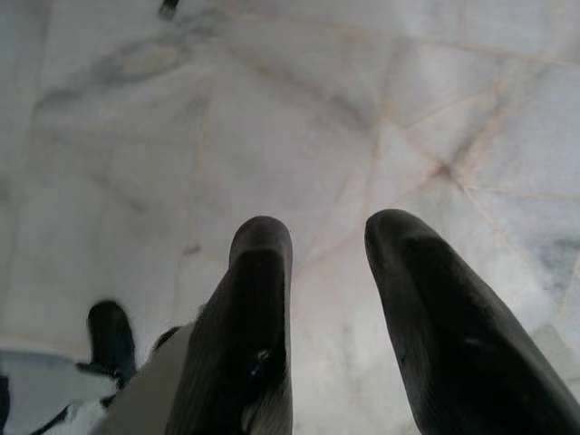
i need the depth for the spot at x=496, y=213 It's about 63.7 cm away.
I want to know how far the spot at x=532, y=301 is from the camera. Close to 63.6 cm.
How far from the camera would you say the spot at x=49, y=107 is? I'd estimate 65.5 cm.
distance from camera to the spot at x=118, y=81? Its depth is about 65.0 cm.
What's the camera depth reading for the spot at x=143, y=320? 64.3 cm or so.
